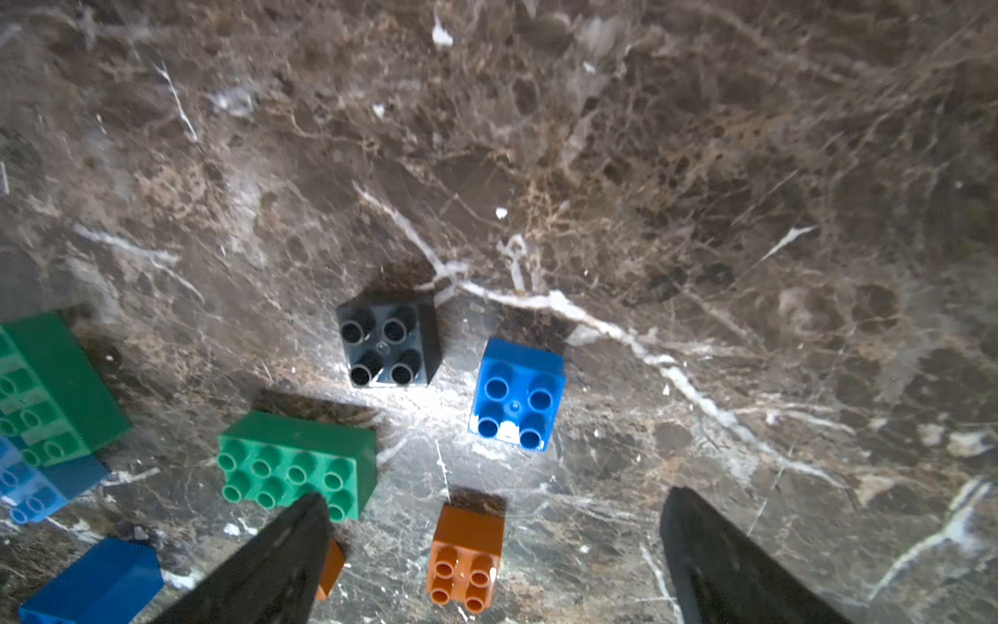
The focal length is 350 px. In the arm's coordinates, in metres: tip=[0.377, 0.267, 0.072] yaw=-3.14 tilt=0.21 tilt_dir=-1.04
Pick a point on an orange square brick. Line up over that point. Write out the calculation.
Orange square brick: pixel (465, 551)
Going straight down, the gripper lands at: (511, 423)
Offset right in the picture ≈ -0.020 m
Offset up in the picture ≈ -0.066 m
Picture right, in the arm's axes = (cos(yaw), sin(yaw)) = (cos(-3.14), sin(-3.14)) = (-1.000, -0.002)
Picture up, in the arm's axes = (-sin(yaw), cos(yaw)) = (0.002, -1.000)
Move = offset right * picture right + offset up * picture up = -0.020 * (-1.000, -0.002) + (-0.066) * (0.002, -1.000) = (0.020, 0.066) m
Goal = tip + move = (0.377, 0.267) + (0.020, 0.066) = (0.397, 0.333) m
Distance to move = sqrt(0.020^2 + 0.066^2) = 0.069 m
Lined up already (within 0.02 m)? 0.069 >= 0.02, so no
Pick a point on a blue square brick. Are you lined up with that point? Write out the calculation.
Blue square brick: pixel (521, 375)
Going straight down, the gripper lands at: (511, 423)
Offset right in the picture ≈ 0.003 m
Offset up in the picture ≈ 0.018 m
Picture right, in the arm's axes = (cos(yaw), sin(yaw)) = (cos(-3.14), sin(-3.14)) = (-1.000, -0.002)
Picture up, in the arm's axes = (-sin(yaw), cos(yaw)) = (0.002, -1.000)
Move = offset right * picture right + offset up * picture up = 0.003 * (-1.000, -0.002) + 0.018 * (0.002, -1.000) = (-0.003, -0.018) m
Goal = tip + move = (0.377, 0.267) + (-0.003, -0.018) = (0.374, 0.249) m
Distance to move = sqrt((-0.003)^2 + (-0.018)^2) = 0.018 m
Lined up (within 0.02 m)? 0.018 < 0.02, so yes
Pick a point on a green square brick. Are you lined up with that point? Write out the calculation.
Green square brick: pixel (282, 458)
Going straight down, the gripper lands at: (511, 423)
Offset right in the picture ≈ -0.101 m
Offset up in the picture ≈ -0.027 m
Picture right, in the arm's axes = (cos(yaw), sin(yaw)) = (cos(-3.14), sin(-3.14)) = (-1.000, -0.002)
Picture up, in the arm's axes = (-sin(yaw), cos(yaw)) = (0.002, -1.000)
Move = offset right * picture right + offset up * picture up = -0.101 * (-1.000, -0.002) + (-0.027) * (0.002, -1.000) = (0.101, 0.027) m
Goal = tip + move = (0.377, 0.267) + (0.101, 0.027) = (0.478, 0.294) m
Distance to move = sqrt(0.101^2 + 0.027^2) = 0.105 m
Lined up (within 0.02 m)? 0.105 >= 0.02, so no
